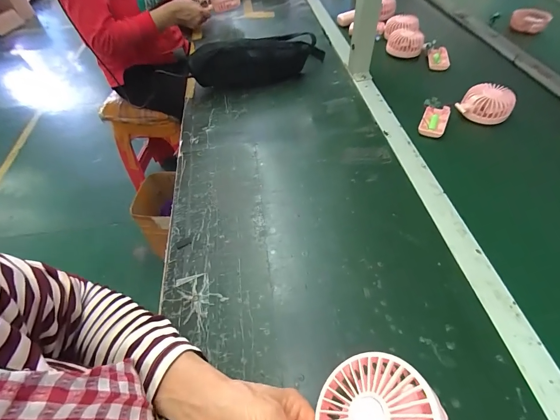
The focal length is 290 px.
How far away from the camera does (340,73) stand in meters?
0.715

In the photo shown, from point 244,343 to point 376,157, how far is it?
38.3cm

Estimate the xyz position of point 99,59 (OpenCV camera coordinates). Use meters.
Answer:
(-0.530, -0.443, 0.858)

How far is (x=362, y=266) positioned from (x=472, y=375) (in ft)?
0.539

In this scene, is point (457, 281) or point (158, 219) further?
point (158, 219)

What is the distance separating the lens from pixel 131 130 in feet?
3.433

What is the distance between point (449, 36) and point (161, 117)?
89.5cm

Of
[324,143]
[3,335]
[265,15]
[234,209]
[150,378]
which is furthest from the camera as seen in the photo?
[265,15]

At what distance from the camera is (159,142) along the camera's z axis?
1.404m

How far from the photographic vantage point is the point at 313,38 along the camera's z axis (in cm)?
71.5

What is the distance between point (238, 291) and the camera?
390mm

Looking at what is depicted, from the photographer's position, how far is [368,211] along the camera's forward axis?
0.463 meters

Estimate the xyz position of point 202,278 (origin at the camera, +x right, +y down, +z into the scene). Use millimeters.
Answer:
(-107, 95, 405)

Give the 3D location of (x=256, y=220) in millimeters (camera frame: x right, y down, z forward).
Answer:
(-37, 16, 461)

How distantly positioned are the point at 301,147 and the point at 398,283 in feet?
0.985

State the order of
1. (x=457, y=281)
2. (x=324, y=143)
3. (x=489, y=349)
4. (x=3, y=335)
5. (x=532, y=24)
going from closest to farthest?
1. (x=3, y=335)
2. (x=489, y=349)
3. (x=457, y=281)
4. (x=324, y=143)
5. (x=532, y=24)

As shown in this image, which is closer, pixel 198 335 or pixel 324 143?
pixel 198 335

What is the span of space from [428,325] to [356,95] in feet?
1.685

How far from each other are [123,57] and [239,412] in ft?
3.055

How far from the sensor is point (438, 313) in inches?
14.08

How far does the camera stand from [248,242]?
1.430ft

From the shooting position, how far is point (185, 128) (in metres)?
0.600

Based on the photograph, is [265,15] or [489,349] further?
[265,15]
